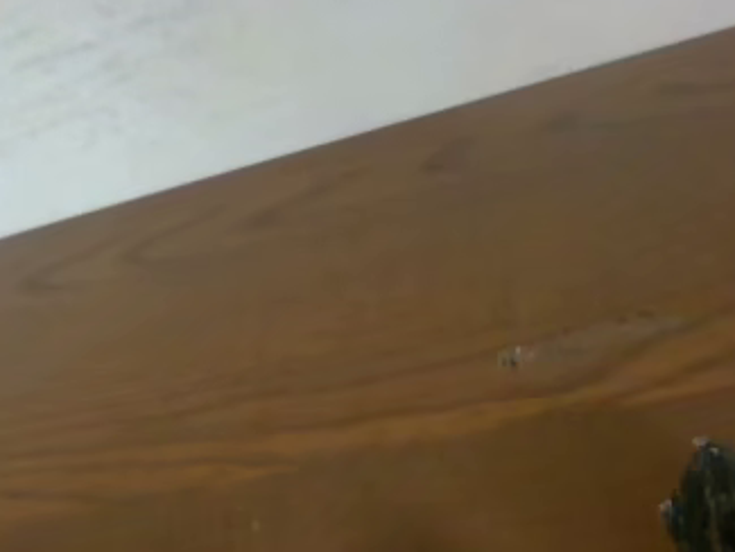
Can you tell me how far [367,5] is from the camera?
1.808 ft

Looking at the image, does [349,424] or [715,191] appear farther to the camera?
[715,191]

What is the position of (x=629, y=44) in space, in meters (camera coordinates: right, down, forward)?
(0.197, -0.176, 0.573)

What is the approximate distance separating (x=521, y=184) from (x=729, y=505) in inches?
15.30

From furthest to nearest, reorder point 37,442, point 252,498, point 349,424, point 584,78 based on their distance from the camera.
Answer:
point 584,78, point 37,442, point 349,424, point 252,498

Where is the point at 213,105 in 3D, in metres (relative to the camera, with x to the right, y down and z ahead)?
(-0.127, -0.141, 0.593)

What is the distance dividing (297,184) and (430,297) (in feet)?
0.632

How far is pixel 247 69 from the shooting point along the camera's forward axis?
576mm

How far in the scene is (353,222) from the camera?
18.96 inches

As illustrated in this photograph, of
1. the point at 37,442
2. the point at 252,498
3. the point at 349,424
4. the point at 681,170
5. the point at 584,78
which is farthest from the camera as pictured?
the point at 584,78

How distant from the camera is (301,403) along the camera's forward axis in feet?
1.176

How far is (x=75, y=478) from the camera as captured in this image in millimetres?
356

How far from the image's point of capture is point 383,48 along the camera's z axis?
0.569 metres

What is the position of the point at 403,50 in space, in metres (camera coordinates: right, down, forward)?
(0.027, -0.175, 0.571)

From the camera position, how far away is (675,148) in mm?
451

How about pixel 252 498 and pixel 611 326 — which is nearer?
pixel 252 498

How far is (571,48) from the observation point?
574mm

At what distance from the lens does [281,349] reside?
0.395 metres

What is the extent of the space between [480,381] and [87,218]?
16.18 inches

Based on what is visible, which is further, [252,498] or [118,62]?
[118,62]

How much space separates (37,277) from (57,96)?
6.09 inches

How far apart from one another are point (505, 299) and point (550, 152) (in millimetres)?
148

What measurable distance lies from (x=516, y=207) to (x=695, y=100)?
0.148 metres
